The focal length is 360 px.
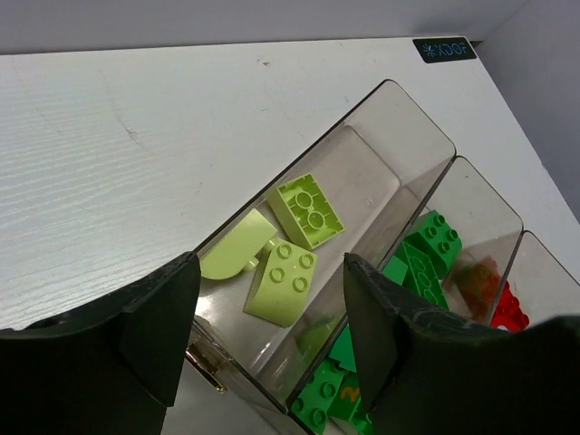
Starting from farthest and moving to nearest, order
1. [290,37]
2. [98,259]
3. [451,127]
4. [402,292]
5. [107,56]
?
[451,127] → [290,37] → [107,56] → [98,259] → [402,292]

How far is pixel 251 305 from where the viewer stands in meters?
0.216

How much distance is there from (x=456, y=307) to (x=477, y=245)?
0.233 ft

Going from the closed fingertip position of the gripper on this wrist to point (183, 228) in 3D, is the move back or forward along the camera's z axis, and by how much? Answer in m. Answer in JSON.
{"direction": "forward", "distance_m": 0.077}

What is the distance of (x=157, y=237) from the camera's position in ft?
0.717

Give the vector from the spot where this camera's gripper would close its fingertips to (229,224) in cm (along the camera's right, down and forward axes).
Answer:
(-2.2, -1.5, 3.2)

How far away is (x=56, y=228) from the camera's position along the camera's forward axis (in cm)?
19.8

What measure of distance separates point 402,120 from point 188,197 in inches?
6.95

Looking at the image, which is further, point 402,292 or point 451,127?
point 451,127

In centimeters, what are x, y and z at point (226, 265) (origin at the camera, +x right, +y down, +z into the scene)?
(-3.1, 2.5, 19.5)

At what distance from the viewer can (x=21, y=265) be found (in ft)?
0.609

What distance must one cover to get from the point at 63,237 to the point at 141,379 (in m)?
0.141

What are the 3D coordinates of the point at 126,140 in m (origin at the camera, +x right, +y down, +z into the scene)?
(-0.102, -0.052, 0.231)

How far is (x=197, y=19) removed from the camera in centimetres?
26.2

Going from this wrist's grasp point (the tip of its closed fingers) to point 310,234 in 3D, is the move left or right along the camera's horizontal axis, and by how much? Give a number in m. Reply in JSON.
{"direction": "right", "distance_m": 0.024}

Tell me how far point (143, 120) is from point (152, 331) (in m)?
0.183

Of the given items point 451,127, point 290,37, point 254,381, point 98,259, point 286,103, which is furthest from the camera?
point 451,127

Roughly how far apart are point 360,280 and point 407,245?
176 mm

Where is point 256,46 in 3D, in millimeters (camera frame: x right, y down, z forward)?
(-23, -150, 305)

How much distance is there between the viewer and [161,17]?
24.8 centimetres

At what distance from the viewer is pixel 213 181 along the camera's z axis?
246 mm

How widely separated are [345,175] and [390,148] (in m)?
0.052

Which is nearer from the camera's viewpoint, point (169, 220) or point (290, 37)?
point (169, 220)

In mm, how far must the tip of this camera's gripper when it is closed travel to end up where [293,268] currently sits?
77

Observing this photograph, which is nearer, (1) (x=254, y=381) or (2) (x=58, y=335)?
(2) (x=58, y=335)

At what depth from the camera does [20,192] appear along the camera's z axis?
197 millimetres

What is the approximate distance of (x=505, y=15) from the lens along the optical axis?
0.461 meters
